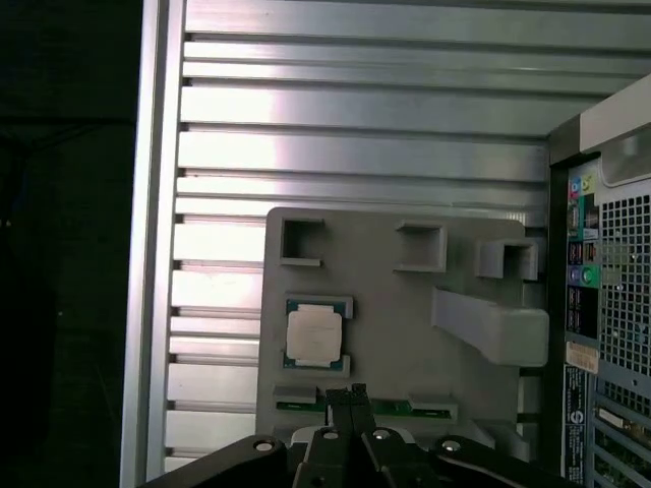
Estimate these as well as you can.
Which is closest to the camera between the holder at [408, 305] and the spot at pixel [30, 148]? the holder at [408, 305]
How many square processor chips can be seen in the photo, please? Just one
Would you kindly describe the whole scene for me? A grey fixture with several raised holders rests on a ribbed, silvery metal surface, with a square chip and a thin green board held in it. Part of a computer case with colourful ports and a mesh panel is on the right, and the area on the left is very dark. Black gripper jaws reach in from the bottom edge.
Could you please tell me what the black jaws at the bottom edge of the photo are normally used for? Gripping and picking up objects
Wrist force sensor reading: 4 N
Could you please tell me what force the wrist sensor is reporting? The wrist force sensor is reporting 4 N.
